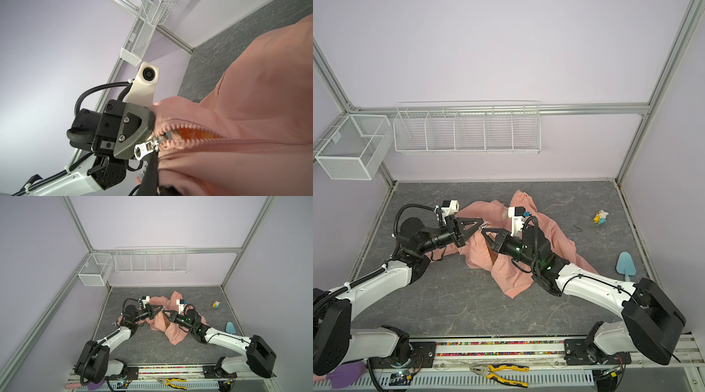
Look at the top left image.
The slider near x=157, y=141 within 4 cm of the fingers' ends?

Yes.

